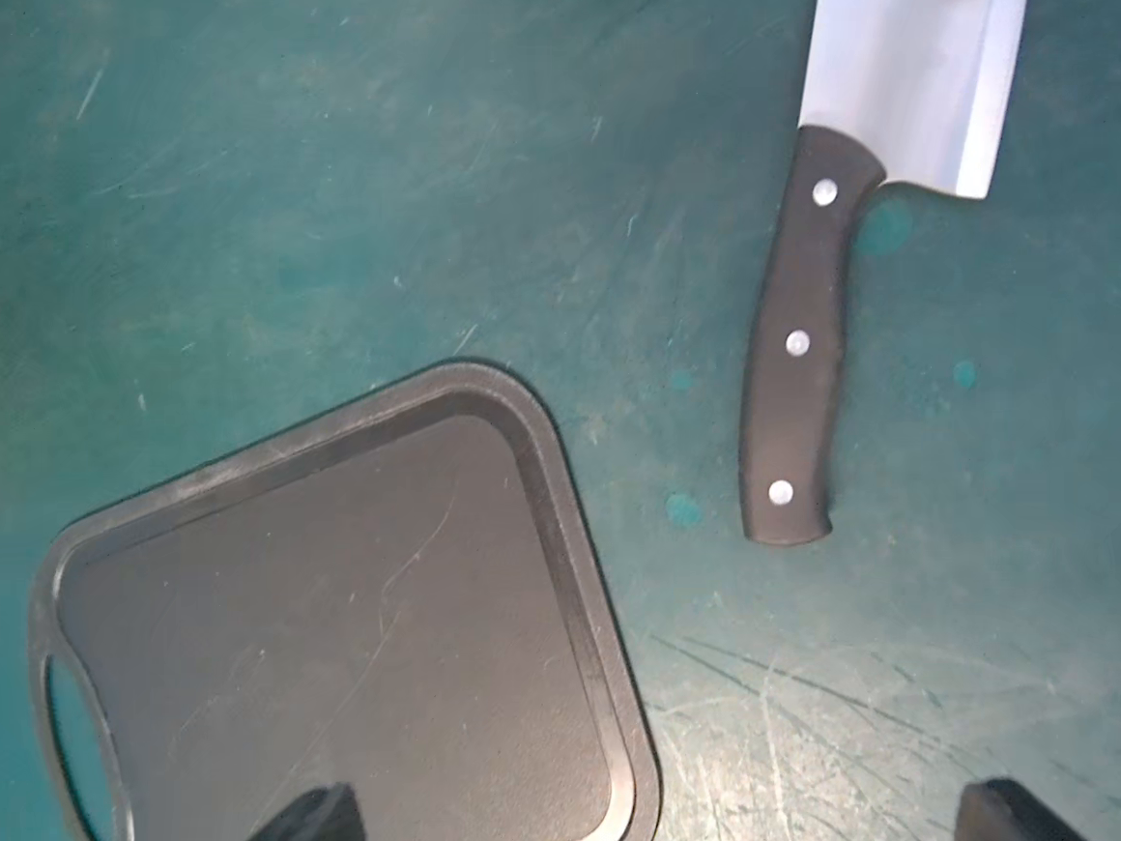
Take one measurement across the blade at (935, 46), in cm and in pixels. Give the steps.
Physical size ~ 6.5 cm
Opposite edges: (814, 28), (1015, 58)
Size in pixels = sqrt((1015 - 814)**2 + (58 - 28)**2) = 203 px
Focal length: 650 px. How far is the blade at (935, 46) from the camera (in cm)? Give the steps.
Depth = focal length * physical size / size in pixels = 650 * 6.5 / 203 = 20.8 cm
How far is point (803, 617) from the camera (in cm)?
23.7
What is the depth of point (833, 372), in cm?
22.0
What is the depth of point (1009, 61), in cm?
20.9
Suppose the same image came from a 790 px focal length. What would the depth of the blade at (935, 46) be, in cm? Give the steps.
Depth = focal length * physical size / size in pixels = 790 * 6.5 / 203 = 25.3 cm
